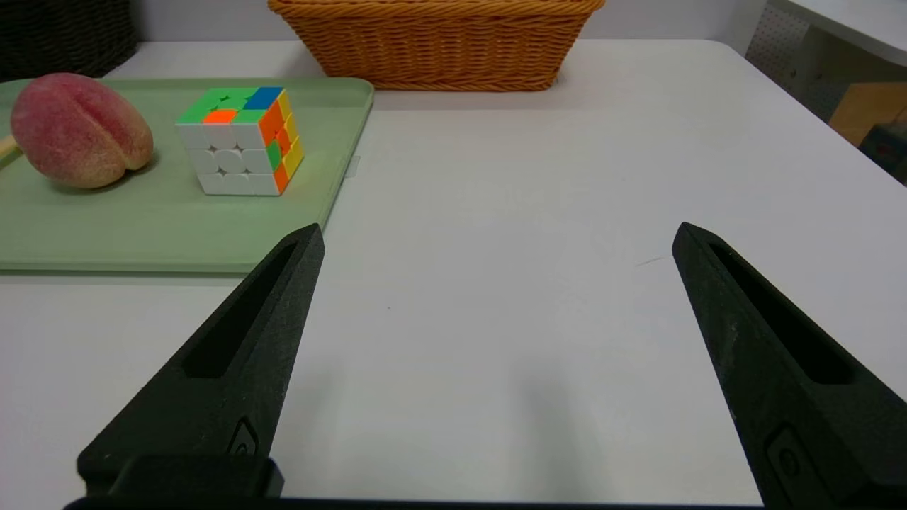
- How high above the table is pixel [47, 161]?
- 1.4 inches
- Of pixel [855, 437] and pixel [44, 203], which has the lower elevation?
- Pixel [44, 203]
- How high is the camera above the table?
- 7.3 inches
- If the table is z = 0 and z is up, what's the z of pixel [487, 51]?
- 1.7 inches
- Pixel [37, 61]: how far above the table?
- 1.2 inches
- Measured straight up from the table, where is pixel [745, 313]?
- 4.7 inches
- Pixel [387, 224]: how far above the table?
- 0.0 inches
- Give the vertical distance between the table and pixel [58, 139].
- 1.9 inches
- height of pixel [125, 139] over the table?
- 1.4 inches
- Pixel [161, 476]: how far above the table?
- 5.1 inches
